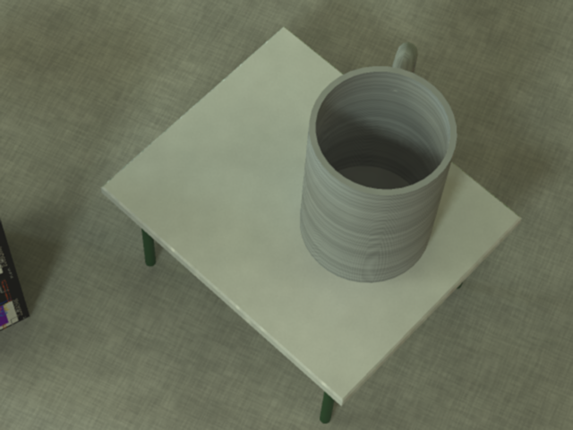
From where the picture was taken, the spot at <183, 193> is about 78.8 centimetres away.
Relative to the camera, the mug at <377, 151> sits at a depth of 77.9 centimetres.
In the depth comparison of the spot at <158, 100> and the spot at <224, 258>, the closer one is the spot at <224, 258>.
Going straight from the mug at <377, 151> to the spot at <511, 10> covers 22.3 centimetres.
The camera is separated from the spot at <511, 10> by 95.5 centimetres.
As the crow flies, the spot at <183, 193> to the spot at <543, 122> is 25.3 centimetres.
